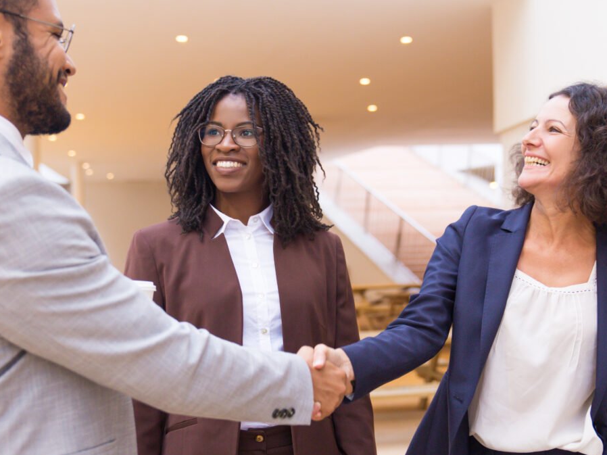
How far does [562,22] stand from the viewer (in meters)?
5.26

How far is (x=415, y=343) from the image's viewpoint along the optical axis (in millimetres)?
1867

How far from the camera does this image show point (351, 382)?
1.75 metres

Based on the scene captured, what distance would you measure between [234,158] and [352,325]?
523 mm

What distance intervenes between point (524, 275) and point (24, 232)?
1.17m

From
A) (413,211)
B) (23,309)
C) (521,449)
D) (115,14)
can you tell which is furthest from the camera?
(413,211)

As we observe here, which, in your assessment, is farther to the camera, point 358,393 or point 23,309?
point 358,393

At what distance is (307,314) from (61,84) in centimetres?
78

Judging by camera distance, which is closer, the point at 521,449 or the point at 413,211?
the point at 521,449

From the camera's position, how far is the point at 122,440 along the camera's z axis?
1.32 meters

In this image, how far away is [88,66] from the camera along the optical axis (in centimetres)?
879

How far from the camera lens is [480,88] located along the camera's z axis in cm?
1028

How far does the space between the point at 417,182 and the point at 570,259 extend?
63.0 ft

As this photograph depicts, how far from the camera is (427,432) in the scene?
1868 mm

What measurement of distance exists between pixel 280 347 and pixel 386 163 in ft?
68.6

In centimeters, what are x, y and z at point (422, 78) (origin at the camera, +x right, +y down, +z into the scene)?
(148, -186, 958)

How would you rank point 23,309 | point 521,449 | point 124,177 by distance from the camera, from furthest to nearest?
point 124,177, point 521,449, point 23,309

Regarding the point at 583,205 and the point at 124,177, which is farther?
the point at 124,177

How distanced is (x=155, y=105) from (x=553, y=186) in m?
10.0

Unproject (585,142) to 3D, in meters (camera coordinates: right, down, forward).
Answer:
(0.68, -0.20, 1.84)

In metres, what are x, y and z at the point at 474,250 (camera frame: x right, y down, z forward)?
(0.42, 0.06, 1.86)

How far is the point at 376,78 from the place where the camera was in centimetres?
951

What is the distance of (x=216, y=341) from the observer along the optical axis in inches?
51.5
